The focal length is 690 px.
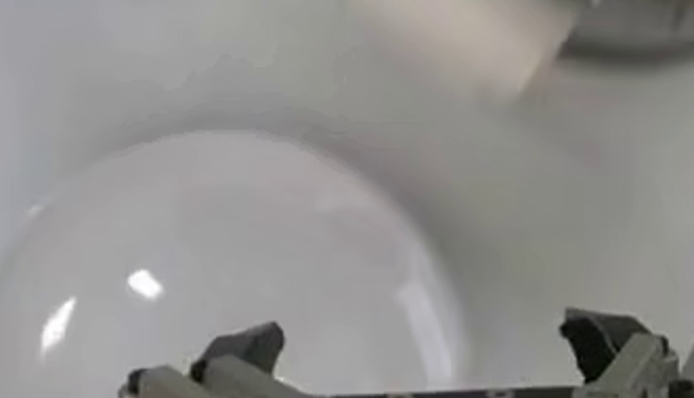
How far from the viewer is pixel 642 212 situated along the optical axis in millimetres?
500

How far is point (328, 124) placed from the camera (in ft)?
1.54

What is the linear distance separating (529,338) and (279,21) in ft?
0.93

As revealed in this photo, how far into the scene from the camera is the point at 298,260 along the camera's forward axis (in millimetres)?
464

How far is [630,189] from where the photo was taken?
49.8cm

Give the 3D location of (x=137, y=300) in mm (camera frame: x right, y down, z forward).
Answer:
(-134, 65, 456)

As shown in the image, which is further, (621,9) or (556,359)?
(556,359)

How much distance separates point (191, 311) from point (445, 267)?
17.3cm

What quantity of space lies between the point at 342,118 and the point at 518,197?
0.14 m

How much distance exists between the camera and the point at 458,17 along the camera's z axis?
281 mm

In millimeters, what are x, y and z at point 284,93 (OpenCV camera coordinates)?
(-42, -71, 466)

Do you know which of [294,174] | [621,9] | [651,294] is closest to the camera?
[621,9]

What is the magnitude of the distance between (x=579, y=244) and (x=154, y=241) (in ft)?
0.97

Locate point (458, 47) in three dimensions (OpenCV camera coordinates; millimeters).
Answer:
(47, -64, 285)

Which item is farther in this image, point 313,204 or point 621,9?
point 313,204

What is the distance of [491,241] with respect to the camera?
48.7 centimetres

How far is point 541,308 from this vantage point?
0.49 meters

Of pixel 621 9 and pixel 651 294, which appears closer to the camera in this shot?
pixel 621 9

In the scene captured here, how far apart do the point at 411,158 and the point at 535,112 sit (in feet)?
0.32

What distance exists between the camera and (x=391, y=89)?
1.558 feet

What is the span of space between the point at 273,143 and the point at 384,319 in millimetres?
141

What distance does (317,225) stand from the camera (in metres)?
0.46

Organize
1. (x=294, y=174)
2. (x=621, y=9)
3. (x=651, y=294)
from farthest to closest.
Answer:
(x=651, y=294)
(x=294, y=174)
(x=621, y=9)
